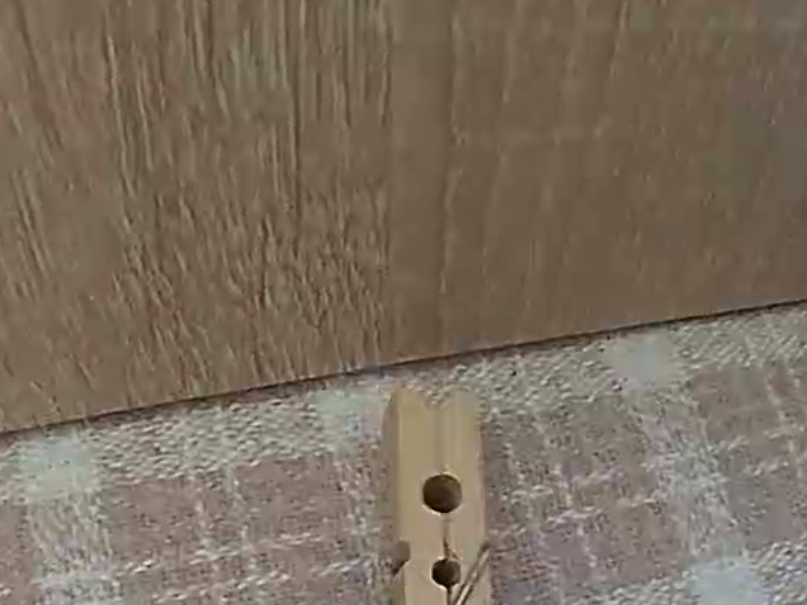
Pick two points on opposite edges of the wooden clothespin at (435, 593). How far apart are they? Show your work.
True span ≈ 1.2 cm
Endpoints: (394, 597), (488, 590)
Span in pixels = √((488 − 394)² + (597 − 590)²) = 94 px
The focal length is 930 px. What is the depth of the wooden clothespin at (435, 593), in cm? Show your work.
Depth = focal length × true span / span in pixels = 930 × 1.2 / 94 = 11.9 cm
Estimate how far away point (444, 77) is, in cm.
10.0
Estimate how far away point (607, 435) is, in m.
0.145
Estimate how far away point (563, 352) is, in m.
0.149
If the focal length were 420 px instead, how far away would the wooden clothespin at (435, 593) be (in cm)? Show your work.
Depth = focal length × true span / span in pixels = 420 × 1.2 / 94 = 5.4 cm
